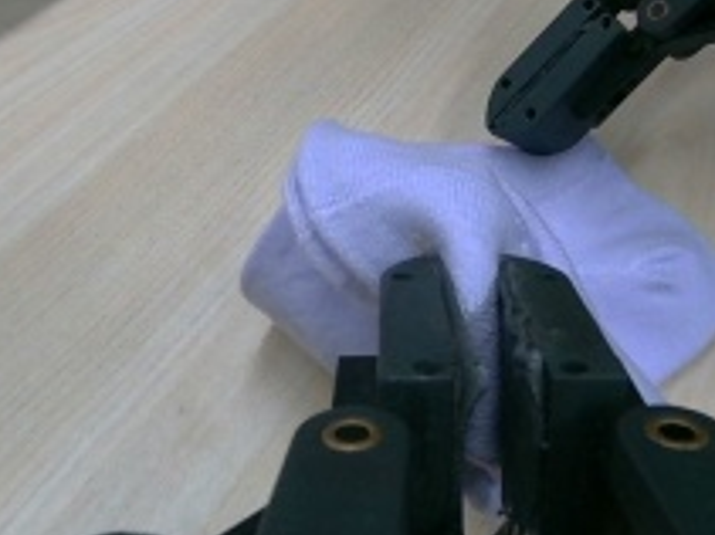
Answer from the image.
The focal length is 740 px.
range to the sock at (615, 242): 7.0 in
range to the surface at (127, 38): 8.9 in
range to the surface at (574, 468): 2.8 in
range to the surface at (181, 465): 6.2 in
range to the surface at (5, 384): 6.5 in
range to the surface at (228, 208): 7.7 in
